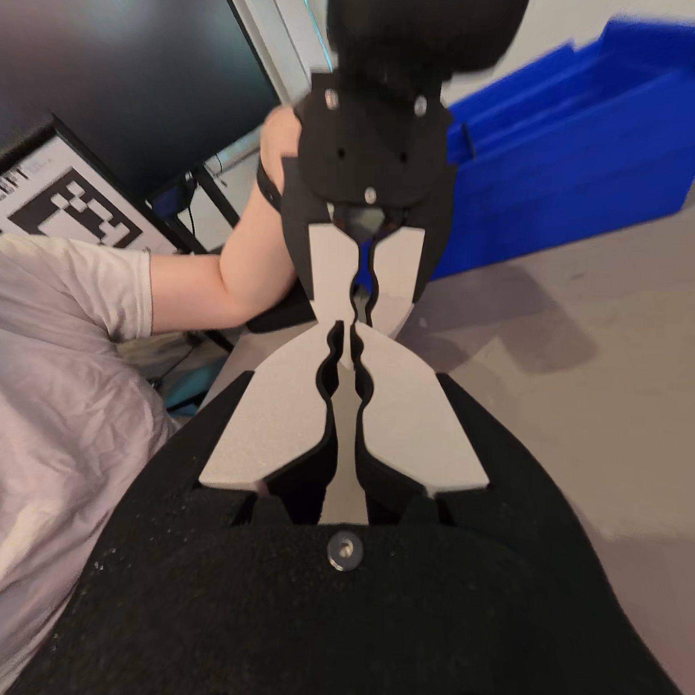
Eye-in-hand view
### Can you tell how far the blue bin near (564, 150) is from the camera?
203mm from the camera.

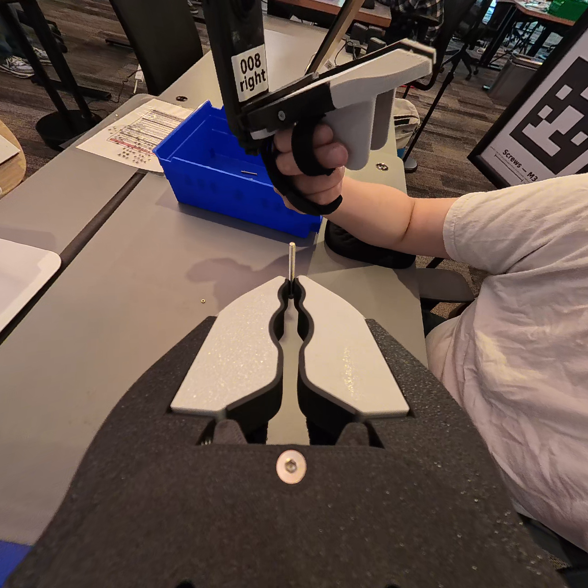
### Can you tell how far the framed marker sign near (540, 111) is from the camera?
551mm from the camera.

